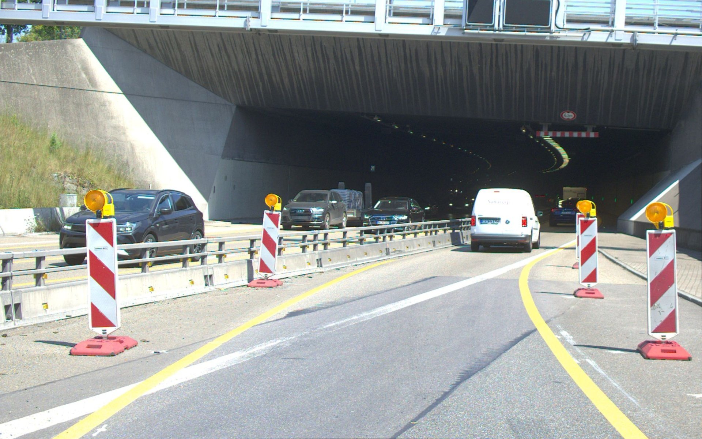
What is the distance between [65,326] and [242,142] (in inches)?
1927

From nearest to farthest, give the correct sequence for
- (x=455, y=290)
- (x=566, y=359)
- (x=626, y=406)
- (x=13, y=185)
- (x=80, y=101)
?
(x=626, y=406) → (x=566, y=359) → (x=455, y=290) → (x=13, y=185) → (x=80, y=101)

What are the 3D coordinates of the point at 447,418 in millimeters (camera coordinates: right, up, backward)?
(695, -1416, -8777)

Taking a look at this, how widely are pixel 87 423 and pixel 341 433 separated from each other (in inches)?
65.0

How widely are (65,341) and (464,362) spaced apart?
4102mm

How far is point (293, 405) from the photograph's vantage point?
30.2 feet

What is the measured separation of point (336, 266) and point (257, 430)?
17320 mm

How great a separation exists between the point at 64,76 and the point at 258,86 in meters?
9.86

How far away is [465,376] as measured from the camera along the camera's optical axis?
10.8 metres

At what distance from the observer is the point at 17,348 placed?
1205 centimetres

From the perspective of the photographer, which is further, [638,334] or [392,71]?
[392,71]

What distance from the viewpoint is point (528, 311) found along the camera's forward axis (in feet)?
54.8

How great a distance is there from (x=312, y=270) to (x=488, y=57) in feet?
115

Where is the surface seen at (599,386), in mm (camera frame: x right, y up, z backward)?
(2158, -1464, -10759)

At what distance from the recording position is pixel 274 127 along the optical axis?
6785 centimetres

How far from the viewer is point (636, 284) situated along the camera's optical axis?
74.0ft

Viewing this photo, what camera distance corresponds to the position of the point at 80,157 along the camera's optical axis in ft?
178

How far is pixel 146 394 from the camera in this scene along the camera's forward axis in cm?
947

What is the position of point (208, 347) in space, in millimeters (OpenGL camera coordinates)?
(-1380, -1299, -12373)

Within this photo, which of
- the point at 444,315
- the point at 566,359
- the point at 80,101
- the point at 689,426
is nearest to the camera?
the point at 689,426

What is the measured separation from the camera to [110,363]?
11.3 m

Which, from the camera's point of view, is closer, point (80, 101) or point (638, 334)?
point (638, 334)

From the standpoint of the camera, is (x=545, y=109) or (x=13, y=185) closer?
(x=13, y=185)
